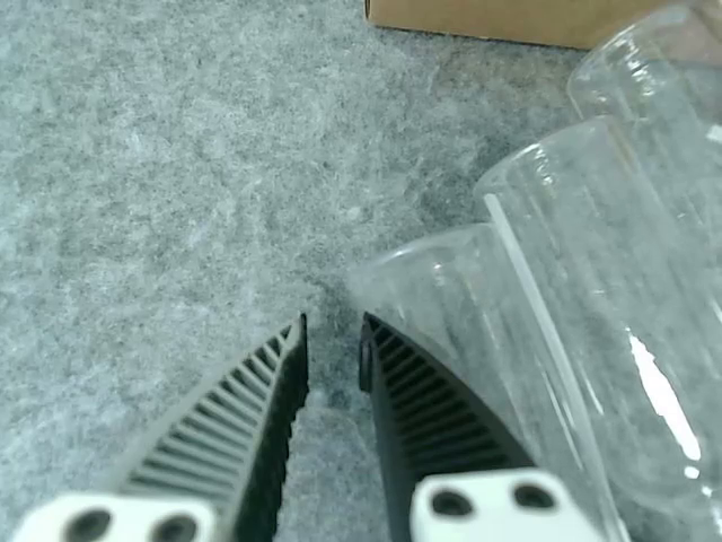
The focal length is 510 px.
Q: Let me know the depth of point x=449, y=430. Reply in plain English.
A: I'd estimate 10 cm.
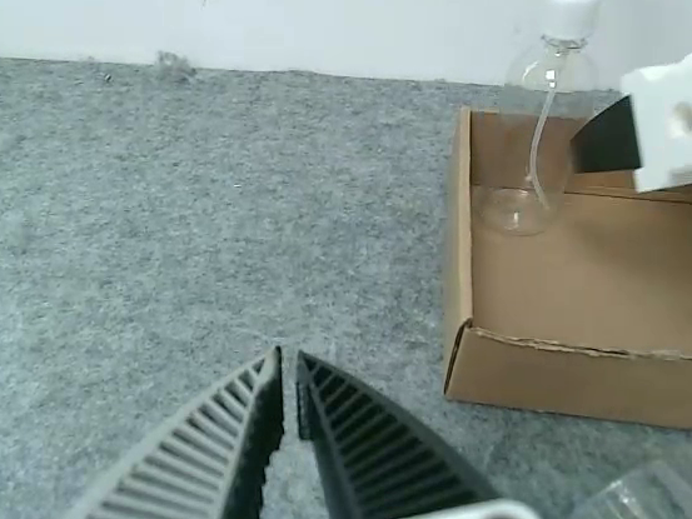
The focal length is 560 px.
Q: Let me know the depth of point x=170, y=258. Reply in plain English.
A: I'd estimate 31 cm.
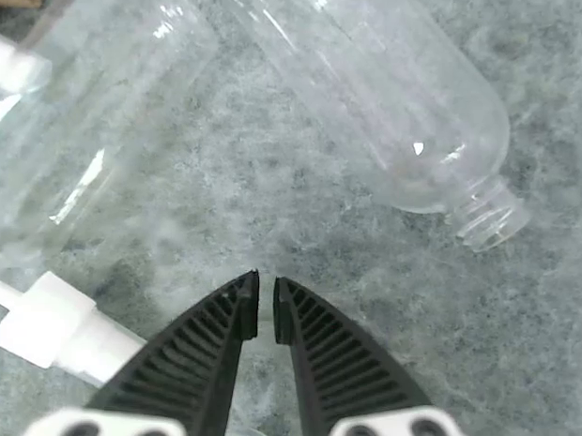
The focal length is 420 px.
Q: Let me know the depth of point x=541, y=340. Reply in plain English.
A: I'd estimate 13 cm.
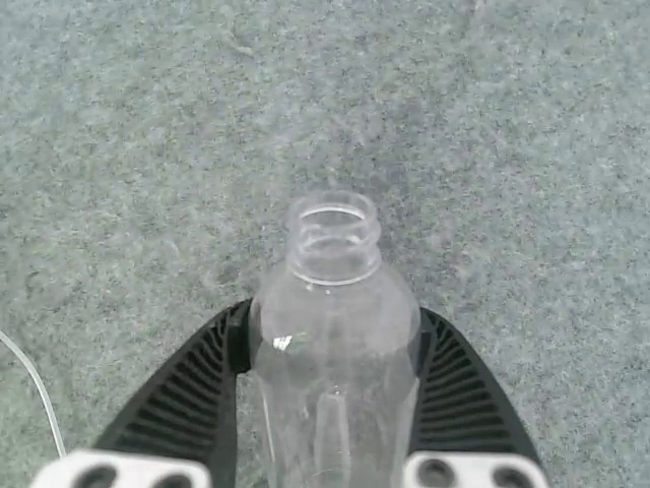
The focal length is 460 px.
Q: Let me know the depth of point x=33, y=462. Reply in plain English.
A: I'd estimate 24 cm.
